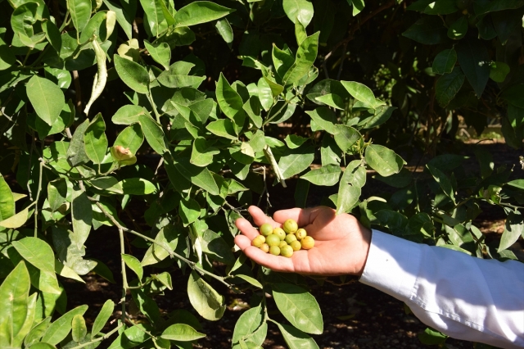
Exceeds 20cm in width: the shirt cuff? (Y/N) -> N
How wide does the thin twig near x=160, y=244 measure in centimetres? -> 0.4cm
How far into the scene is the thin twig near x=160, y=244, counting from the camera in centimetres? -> 103.4cm
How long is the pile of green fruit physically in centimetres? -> 8.3cm
